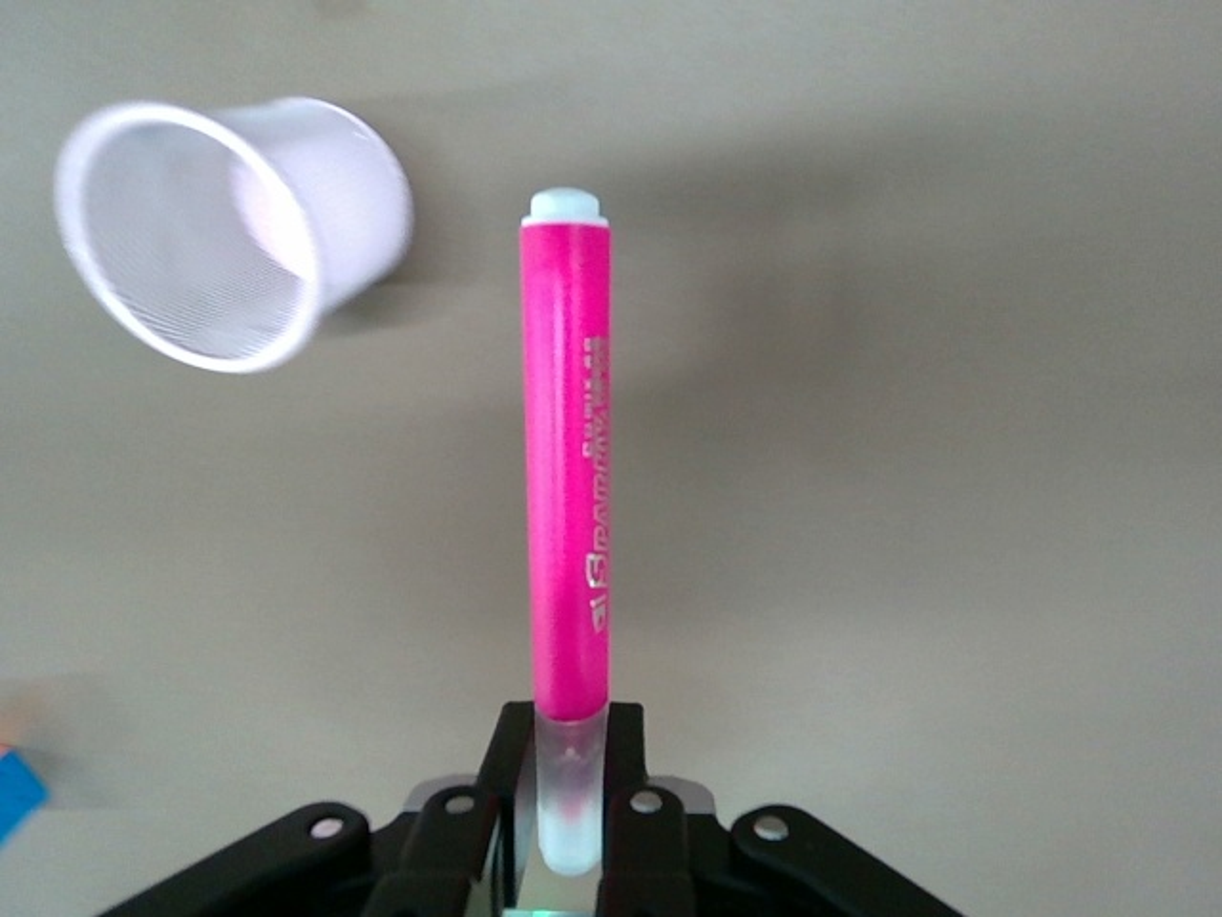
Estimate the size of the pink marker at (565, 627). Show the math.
Real size ~ 12.7 cm
Opposite edges: (565, 190), (565, 874)
Size in the image = 874 - 190 = 684 px
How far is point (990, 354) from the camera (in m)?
0.329
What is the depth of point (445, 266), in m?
0.342
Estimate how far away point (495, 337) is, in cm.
35.6
